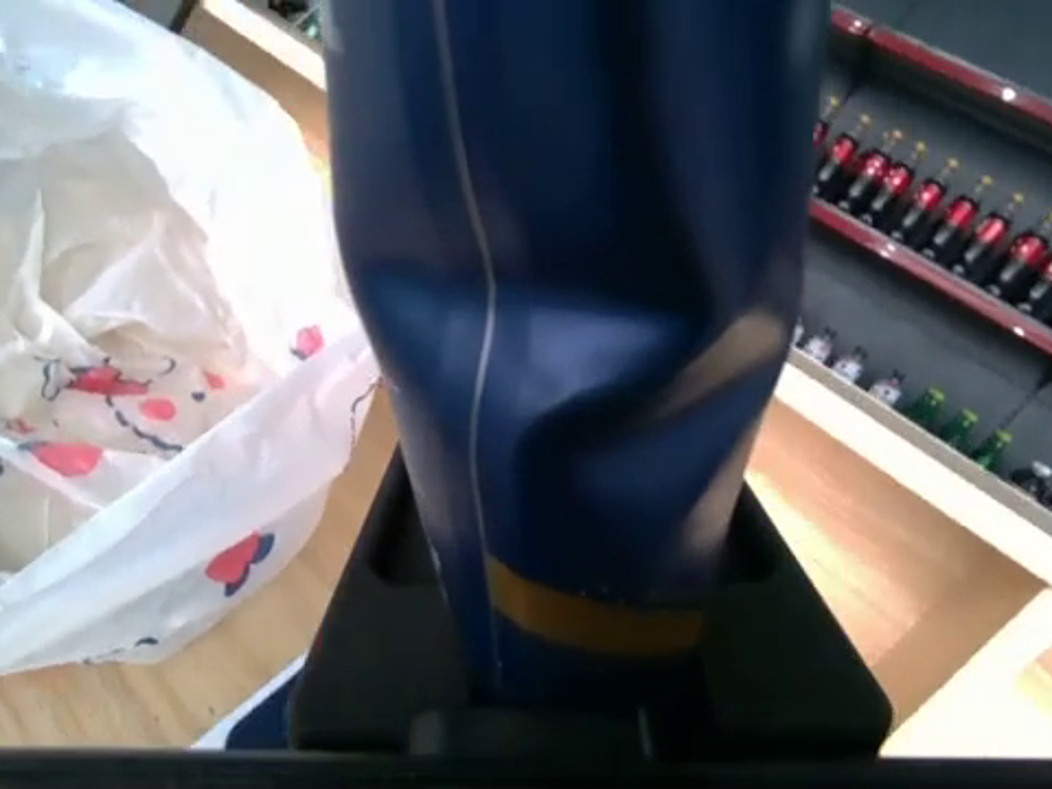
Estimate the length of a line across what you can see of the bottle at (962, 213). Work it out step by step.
Real span ≈ 27.2 cm
Endpoints: (935, 259), (984, 176)
Span in pixels = √((984 − 935)² + (259 − 176)²) = 96 px
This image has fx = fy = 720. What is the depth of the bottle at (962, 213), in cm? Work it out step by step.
Distance from the camera = focal length × real span ÷ span in pixels = 720 × 27.2 ÷ 96 = 204.0 cm
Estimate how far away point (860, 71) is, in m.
2.12
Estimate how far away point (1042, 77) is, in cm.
196.8
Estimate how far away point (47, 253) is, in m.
0.37
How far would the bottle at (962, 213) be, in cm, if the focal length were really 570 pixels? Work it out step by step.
Distance from the camera = focal length × real span ÷ span in pixels = 570 × 27.2 ÷ 96 = 161.5 cm
